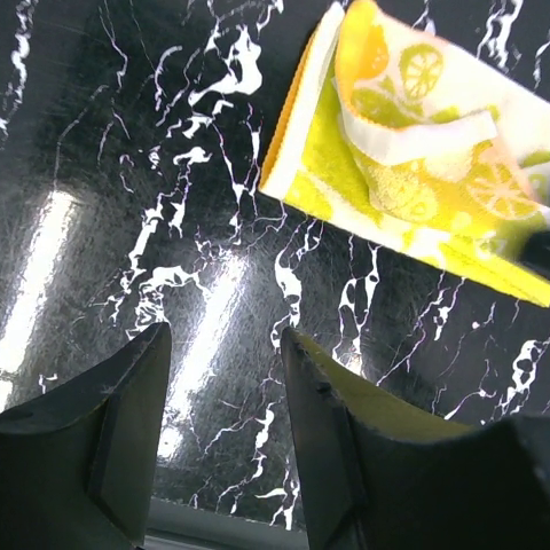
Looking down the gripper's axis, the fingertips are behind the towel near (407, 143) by 14.5 cm.
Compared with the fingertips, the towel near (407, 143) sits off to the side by 10.2 cm to the right.
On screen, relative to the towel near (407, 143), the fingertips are lower.
